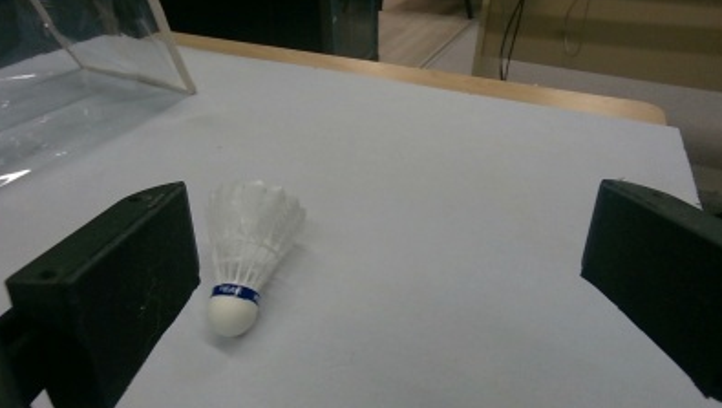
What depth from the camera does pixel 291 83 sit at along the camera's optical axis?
475 mm

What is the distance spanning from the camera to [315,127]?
0.394 meters

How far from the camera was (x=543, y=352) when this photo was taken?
0.203m

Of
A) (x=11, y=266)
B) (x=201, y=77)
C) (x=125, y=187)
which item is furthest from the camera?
(x=201, y=77)

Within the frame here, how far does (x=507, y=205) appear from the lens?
0.963 ft

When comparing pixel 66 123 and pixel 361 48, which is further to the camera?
pixel 361 48

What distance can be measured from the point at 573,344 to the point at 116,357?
0.697ft

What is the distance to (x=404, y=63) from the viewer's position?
250.4 cm

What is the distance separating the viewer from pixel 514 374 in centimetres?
19.6

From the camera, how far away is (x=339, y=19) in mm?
1792

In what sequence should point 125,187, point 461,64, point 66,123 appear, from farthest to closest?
point 461,64, point 66,123, point 125,187

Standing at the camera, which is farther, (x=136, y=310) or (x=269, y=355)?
(x=269, y=355)

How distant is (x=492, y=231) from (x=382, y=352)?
0.119 metres

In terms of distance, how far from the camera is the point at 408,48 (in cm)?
272.4

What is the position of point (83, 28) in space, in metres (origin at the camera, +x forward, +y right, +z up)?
(0.477, -0.336, 0.213)

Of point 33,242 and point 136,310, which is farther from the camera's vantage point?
point 33,242

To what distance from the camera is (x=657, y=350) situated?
20.1 cm

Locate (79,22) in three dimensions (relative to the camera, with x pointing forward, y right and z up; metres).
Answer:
(0.475, -0.339, 0.218)

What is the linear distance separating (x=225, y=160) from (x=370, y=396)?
0.242m

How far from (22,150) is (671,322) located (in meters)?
0.488

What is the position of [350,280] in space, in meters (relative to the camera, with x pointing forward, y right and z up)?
(0.244, -0.007, -0.047)

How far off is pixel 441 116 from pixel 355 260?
0.214 m

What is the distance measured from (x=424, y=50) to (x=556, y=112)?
8.095 feet
